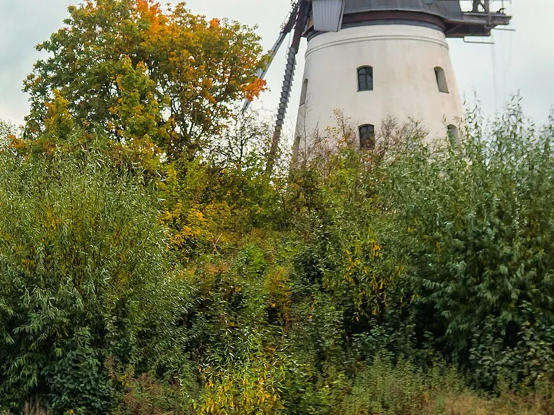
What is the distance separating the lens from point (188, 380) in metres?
21.0

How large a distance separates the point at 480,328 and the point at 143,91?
14974mm

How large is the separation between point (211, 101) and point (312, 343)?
13745 mm

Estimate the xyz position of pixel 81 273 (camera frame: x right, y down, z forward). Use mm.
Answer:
(-3711, 1256, 21644)

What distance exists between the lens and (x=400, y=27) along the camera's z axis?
41.5m

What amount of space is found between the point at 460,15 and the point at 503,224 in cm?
2184

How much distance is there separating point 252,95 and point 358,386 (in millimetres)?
17202

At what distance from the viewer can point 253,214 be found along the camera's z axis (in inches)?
1296

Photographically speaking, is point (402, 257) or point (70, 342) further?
point (402, 257)

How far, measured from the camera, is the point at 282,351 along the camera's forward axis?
2282cm

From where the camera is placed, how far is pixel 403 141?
1433 inches

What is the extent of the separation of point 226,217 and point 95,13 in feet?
31.5

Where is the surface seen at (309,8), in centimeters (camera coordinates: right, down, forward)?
(126, -764, 4400)

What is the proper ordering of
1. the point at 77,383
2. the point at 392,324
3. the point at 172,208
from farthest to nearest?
the point at 172,208 → the point at 392,324 → the point at 77,383

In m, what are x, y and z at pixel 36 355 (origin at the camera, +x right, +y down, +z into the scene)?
(-4.46, 2.75, 21.23)

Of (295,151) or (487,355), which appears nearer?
(487,355)

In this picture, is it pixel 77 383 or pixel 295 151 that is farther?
pixel 295 151

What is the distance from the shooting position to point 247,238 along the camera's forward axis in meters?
30.6

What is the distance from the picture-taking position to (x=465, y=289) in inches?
934

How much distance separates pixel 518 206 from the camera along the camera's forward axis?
23783 millimetres

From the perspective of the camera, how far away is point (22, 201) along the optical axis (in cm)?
2232

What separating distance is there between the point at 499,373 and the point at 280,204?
11.8 meters

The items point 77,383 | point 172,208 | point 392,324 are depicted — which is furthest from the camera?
point 172,208
